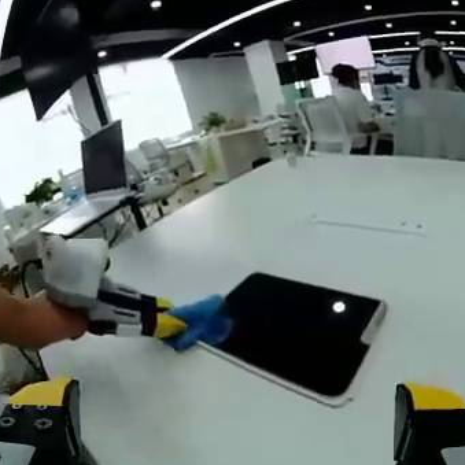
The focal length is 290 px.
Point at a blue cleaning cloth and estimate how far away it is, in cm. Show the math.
Location: (209, 325)
Edge pixels: (188, 304), (201, 341)
Span in the image = √((201 − 188)² + (341 − 304)²) = 39 px
Physical span ≈ 5.1 cm
Distance from the camera = focal length × physical span ÷ span in the image = 290 × 5.1 ÷ 39 = 37.9 cm
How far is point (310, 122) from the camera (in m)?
2.19
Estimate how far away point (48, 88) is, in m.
0.78
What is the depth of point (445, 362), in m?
0.23
